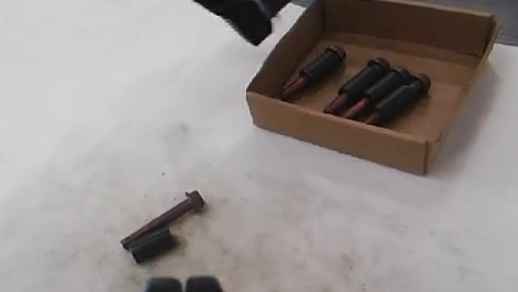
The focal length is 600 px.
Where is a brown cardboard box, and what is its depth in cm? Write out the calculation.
Pixel: (440, 42)
Edge pixels: (279, 42), (465, 97)
Span in pixels = sqrt((465 - 279)^2 + (97 - 42)^2) = 194 px
Actual span: about 16.2 cm
Depth = focal length * actual span / span in pixels = 600 * 16.2 / 194 = 50.1 cm
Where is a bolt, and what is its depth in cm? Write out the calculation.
Pixel: (195, 203)
Edge pixels: (128, 235), (201, 198)
Span in pixels = sqrt((201 - 128)^2 + (235 - 198)^2) = 82 px
Actual span: about 6.6 cm
Depth = focal length * actual span / span in pixels = 600 * 6.6 / 82 = 48.3 cm
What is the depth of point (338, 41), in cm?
58.4
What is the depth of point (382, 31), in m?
0.567
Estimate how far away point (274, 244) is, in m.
0.451
